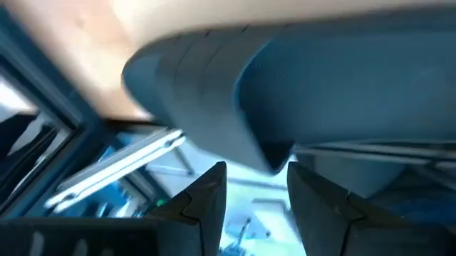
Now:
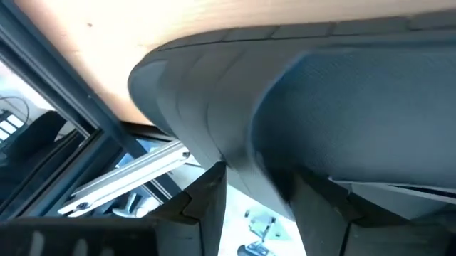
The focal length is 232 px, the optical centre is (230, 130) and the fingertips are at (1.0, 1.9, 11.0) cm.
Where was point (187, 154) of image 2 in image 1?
[170, 142]
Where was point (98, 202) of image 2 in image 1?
[85, 191]
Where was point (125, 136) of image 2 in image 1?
[106, 131]
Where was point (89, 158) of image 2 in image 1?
[73, 153]
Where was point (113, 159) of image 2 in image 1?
[96, 153]
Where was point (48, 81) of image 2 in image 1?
[31, 80]
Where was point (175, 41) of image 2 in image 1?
[163, 38]
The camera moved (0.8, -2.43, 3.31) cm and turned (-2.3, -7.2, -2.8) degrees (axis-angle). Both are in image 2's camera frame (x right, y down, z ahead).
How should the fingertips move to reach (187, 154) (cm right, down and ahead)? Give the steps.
Same point in image 1: (170, 142)
Lens distortion: small
Corrected for the turn = (170, 142) rotated by (2.3, 7.2, 2.8) degrees = (200, 130)
Shift in y = 130 - 154 = -24 px
Pixels from centre = 130 - 130 = 0 px
Depth = (focal length * move down - pixels from centre * move ahead) / shift = (232 * (-2.43) - 0 * 3.31) / (-24) = (-563.76 - 0) / (-24) = -563.76 / (-24) = 23.5 cm
Right of the camera = (x - centre x) * depth / focal length = (187 - 230) * 23.5 / 232 = -4.4 cm
Down from the camera = (y - centre y) * depth / focal length = (154 - 130) * 23.5 / 232 = 2.4 cm
Offset = (right, down, depth) - fingertips = (-4.4, 2.4, 23.5) - (1.0, 1.9, 11.0) = (-5.4, 0.5, 12.5) cm
Would closing now pinch that exact spot? no
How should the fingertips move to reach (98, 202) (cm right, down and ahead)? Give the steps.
Same point in image 1: (85, 191)
Lens distortion: small
Corrected for the turn = (85, 191) rotated by (2.3, 7.2, 2.8) degrees = (121, 172)
Shift in y = 172 - 202 = -30 px
Pixels from centre = 172 - 130 = 42 px
Depth = (focal length * move down - pixels from centre * move ahead) / shift = (232 * (-2.43) - 42 * 3.31) / (-30) = (-563.76 - 139.02) / (-30) = -702.78 / (-30) = 23.4 cm
Right of the camera ~ -13.5 cm
Down from the camera ~ 7.4 cm
Offset = (right, down, depth) - fingertips = (-13.5, 7.4, 23.4) - (1.0, 1.9, 11.0) = (-14.5, 5.5, 12.4) cm
Would closing now pinch that exact spot? no
